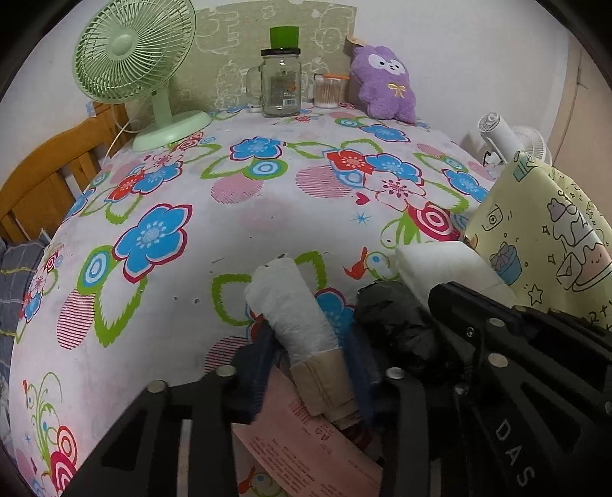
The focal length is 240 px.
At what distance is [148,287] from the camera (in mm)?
143

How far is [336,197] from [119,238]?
21.6 cm

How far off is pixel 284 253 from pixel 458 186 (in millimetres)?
242

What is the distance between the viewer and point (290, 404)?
9.8cm

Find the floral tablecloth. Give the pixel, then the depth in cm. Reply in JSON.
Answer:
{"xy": [229, 213], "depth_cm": 19.2}

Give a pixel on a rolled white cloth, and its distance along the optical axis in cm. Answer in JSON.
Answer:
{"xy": [290, 306], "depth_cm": 11.3}

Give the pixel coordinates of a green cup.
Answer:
[284,37]

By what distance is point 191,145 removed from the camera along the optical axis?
0.299 m

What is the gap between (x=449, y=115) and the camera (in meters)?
0.535

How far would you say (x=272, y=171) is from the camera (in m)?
0.238

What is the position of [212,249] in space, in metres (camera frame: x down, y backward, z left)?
(-0.013, -0.167, 0.072)

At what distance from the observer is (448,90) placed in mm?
463

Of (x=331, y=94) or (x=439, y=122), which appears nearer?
(x=331, y=94)

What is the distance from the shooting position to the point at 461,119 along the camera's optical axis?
1.784ft

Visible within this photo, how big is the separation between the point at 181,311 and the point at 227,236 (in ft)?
0.225

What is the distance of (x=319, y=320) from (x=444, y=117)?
0.783 metres

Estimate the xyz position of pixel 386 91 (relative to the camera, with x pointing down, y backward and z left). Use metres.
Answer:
(-0.357, -0.362, -0.158)

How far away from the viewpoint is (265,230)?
0.180 m

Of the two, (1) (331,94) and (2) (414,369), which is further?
(1) (331,94)

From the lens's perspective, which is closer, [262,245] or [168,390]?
[168,390]
